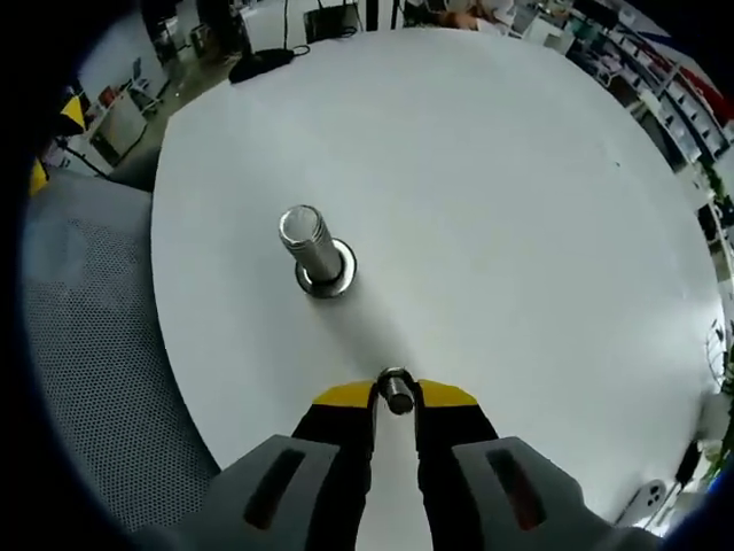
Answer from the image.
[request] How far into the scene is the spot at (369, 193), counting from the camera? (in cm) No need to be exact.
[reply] 17 cm.
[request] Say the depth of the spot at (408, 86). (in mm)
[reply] 224 mm.
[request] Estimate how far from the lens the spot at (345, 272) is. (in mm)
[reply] 140 mm.
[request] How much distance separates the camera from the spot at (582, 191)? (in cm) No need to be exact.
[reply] 19 cm.
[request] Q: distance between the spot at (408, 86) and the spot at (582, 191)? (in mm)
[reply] 234 mm.
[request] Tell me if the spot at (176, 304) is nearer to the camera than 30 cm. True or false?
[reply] True.
